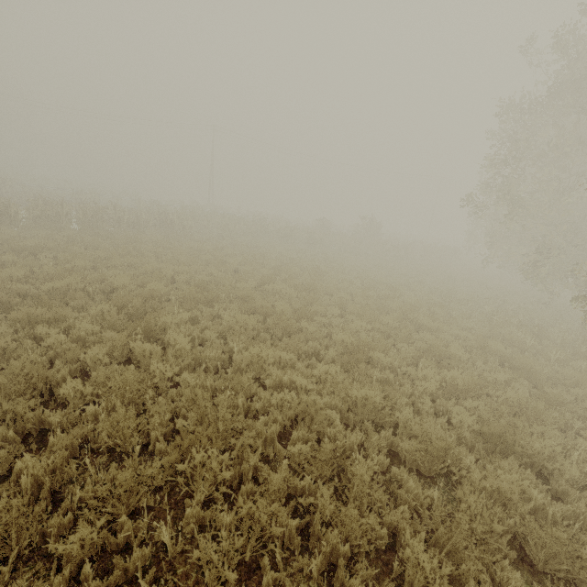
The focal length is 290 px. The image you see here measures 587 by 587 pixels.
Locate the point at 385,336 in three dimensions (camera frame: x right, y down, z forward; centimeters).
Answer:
(288, 133, 917)

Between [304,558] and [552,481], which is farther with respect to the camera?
[552,481]

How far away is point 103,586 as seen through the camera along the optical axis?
8.79ft

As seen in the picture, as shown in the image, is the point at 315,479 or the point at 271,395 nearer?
the point at 315,479

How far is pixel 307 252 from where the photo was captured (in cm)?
2036

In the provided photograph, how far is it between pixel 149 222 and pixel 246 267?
11000 millimetres

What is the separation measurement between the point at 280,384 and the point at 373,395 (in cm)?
187

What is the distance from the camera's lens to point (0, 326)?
6.27 metres

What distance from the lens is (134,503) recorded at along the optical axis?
3383 millimetres

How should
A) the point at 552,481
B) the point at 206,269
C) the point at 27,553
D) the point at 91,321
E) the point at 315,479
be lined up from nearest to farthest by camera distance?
1. the point at 27,553
2. the point at 315,479
3. the point at 552,481
4. the point at 91,321
5. the point at 206,269

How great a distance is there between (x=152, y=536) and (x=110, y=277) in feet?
30.2

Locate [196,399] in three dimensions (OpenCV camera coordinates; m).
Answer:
(-1.59, 1.74, 4.81)

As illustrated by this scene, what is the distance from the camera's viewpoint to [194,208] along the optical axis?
29703 millimetres

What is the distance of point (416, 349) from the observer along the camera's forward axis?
28.1 ft

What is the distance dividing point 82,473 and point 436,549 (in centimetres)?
439

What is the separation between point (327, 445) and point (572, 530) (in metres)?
3.23

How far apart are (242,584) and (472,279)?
24348 millimetres

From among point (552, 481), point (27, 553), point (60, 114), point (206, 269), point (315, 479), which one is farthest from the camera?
point (60, 114)

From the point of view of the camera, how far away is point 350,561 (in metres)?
3.33
